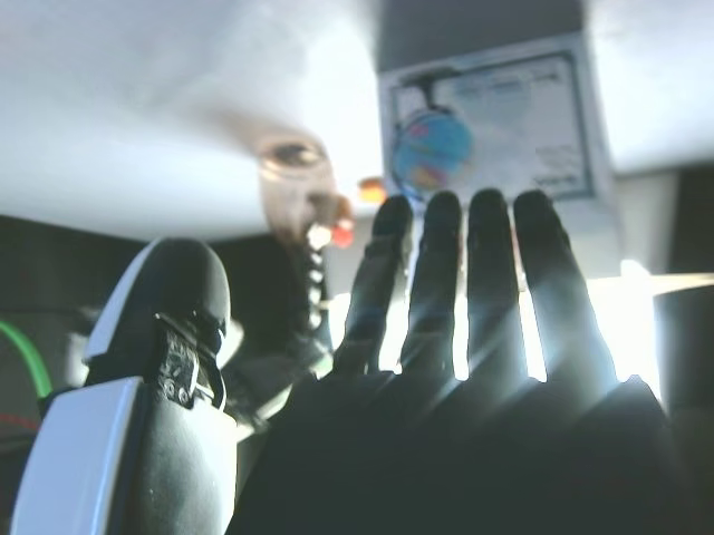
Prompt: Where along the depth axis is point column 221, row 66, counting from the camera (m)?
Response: 0.23 m

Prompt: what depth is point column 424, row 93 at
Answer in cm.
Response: 24 cm

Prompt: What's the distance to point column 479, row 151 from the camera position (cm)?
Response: 23 cm

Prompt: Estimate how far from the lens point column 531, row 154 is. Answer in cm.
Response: 22 cm

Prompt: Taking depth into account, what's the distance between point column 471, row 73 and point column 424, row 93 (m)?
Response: 0.03 m

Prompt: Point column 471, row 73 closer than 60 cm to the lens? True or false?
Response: true

